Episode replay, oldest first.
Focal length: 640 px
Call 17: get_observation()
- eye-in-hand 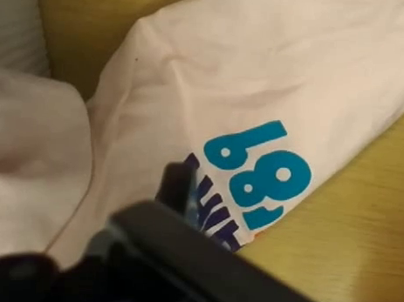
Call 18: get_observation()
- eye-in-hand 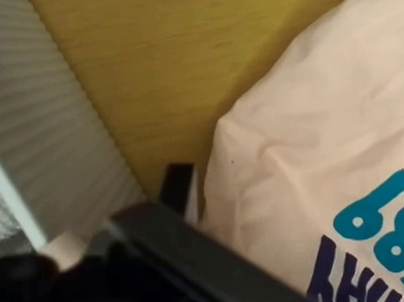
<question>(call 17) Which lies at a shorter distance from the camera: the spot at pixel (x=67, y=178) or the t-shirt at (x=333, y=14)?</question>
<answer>The spot at pixel (x=67, y=178)</answer>
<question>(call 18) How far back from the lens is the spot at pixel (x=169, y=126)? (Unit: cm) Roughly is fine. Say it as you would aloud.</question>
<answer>Thirty-seven centimetres</answer>
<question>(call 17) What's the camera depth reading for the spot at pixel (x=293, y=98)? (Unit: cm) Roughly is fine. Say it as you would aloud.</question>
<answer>Thirty-seven centimetres</answer>
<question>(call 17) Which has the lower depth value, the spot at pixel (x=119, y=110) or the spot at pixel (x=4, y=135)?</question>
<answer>The spot at pixel (x=4, y=135)</answer>
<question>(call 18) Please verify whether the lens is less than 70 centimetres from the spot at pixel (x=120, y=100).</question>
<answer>Yep</answer>
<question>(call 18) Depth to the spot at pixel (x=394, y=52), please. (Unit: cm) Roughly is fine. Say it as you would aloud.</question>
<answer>Thirty-two centimetres</answer>
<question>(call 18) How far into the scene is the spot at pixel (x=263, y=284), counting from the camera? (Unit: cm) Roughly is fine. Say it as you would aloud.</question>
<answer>Ten centimetres</answer>
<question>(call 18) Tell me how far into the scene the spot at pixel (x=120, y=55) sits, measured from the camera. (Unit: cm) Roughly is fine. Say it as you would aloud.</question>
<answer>Thirty-six centimetres</answer>
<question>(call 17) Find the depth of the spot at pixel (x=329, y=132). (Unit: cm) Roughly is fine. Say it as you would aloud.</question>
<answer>Thirty-seven centimetres</answer>
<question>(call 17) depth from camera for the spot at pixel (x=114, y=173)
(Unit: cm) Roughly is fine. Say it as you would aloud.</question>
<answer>Thirty-five centimetres</answer>
